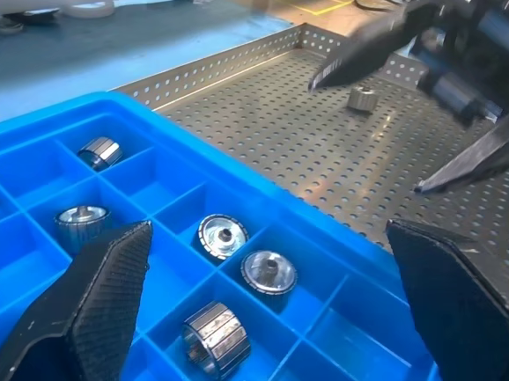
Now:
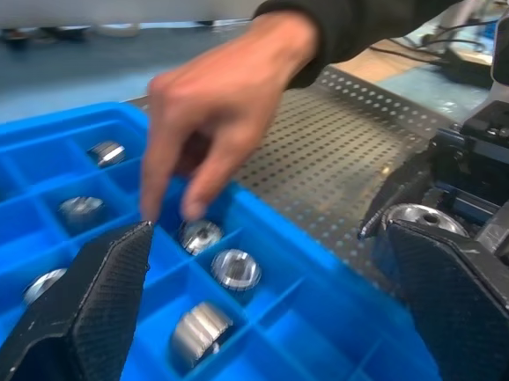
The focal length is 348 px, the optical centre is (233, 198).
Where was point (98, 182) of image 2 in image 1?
[96, 187]
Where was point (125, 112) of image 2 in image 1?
[116, 102]
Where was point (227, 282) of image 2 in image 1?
[261, 287]
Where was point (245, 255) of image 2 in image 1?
[277, 256]
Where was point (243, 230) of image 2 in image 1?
[270, 227]
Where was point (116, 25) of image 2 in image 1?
[88, 5]
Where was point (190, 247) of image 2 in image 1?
[214, 252]
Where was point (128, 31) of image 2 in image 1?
[102, 10]
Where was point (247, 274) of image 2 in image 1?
[281, 277]
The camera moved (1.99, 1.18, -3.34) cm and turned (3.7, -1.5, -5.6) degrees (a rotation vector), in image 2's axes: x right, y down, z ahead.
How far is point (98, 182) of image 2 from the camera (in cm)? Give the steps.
Same point in image 1: (96, 187)
Lens distortion: small
Without the rotation = (96, 187) rotated by (-3.7, 1.5, 5.6) degrees = (107, 197)
Shift in y = 197 - 182 = 15 px
Pixels from centre = 197 - 198 = -1 px
Depth = (focal length * move down - pixels from centre * move ahead) / shift = (348 * 1.18 - (-1) * (-3.34)) / 15 = (410.64 - 3.34) / 15 = 407.3 / 15 = 27.2 cm
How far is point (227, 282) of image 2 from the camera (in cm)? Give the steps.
Same point in image 1: (261, 287)
Lens distortion: small
Without the rotation = (261, 287) rotated by (-3.7, 1.5, 5.6) degrees = (261, 314)
Shift in x = 261 - 227 = 34 px
Pixels from centre = 261 - 233 = 28 px
Depth = (focal length * move right - pixels from centre * move ahead) / shift = (348 * 1.99 - 28 * (-3.34)) / 34 = (692.52 - (-93.52)) / 34 = 786.04 / 34 = 23.1 cm
